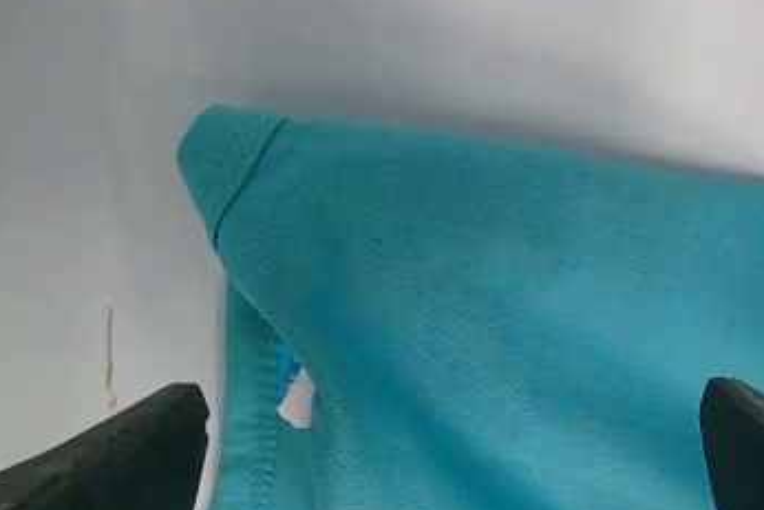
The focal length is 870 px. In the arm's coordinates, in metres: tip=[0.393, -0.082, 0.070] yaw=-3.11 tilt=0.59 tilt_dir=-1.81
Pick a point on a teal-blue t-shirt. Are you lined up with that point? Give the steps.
Teal-blue t-shirt: pixel (630, 336)
Where the gripper would land: (419, 328)
Error right in the picture ≈ 0.050 m
Error up in the picture ≈ -0.008 m
Picture right, in the arm's axes = (cos(yaw), sin(yaw)) = (cos(-3.11), sin(-3.11)) = (-1.000, -0.032)
Picture up, in the arm's axes = (-sin(yaw), cos(yaw)) = (0.032, -1.000)
Move = error right × picture right + error up × picture up = 0.050 × (-1.000, -0.032) + (-0.008) × (0.032, -1.000) = (-0.050, 0.006) m
New position = tip + move = (0.393, -0.082) + (-0.050, 0.006) = (0.343, -0.076) m
Length of the move = √((-0.050)² + 0.006²) = 0.050 m
Lined up (within 0.02 m)? 0.050 ≥ 0.02, so no
